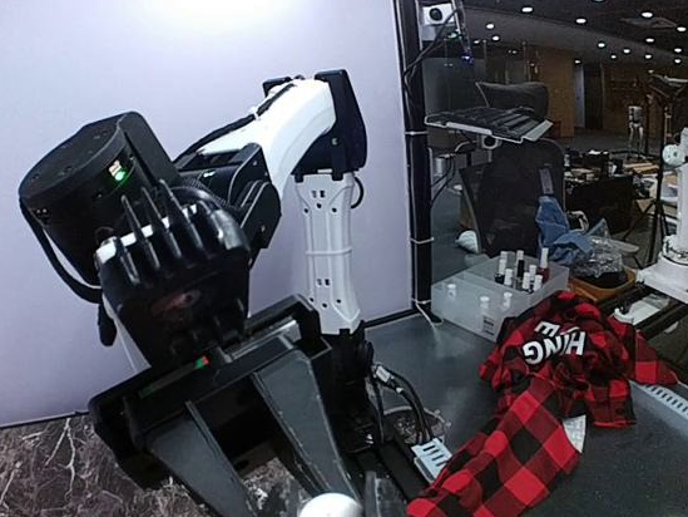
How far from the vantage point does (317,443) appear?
132mm

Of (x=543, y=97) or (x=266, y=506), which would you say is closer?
(x=266, y=506)

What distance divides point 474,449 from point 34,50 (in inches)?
32.92

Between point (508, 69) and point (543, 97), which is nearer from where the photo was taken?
point (543, 97)

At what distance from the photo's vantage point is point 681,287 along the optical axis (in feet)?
2.385

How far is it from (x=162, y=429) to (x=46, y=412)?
75.6 centimetres

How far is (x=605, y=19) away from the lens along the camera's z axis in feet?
13.352

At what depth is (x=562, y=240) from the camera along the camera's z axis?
135.9cm

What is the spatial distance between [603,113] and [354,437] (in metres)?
5.510

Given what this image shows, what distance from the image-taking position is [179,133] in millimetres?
612

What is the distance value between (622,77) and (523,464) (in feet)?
19.191

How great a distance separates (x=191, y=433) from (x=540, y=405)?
18.75 inches

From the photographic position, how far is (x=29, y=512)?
0.396 metres

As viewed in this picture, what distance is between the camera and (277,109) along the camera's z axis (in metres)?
0.362

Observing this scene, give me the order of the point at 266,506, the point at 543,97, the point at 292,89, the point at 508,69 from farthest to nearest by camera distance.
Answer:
the point at 508,69, the point at 543,97, the point at 292,89, the point at 266,506

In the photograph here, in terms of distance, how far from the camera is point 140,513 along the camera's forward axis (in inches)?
16.63

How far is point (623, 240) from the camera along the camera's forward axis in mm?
2980

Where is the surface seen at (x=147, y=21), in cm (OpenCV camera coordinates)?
(-29.4, -36.2, 53.9)

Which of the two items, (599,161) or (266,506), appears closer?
(266,506)

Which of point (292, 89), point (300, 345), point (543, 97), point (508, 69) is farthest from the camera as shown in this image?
point (508, 69)

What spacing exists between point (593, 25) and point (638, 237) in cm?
291.5

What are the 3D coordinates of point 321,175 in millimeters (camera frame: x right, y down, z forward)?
(-25, -93, 475)

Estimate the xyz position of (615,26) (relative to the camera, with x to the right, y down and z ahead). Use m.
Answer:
(3.444, -2.908, 4.137)
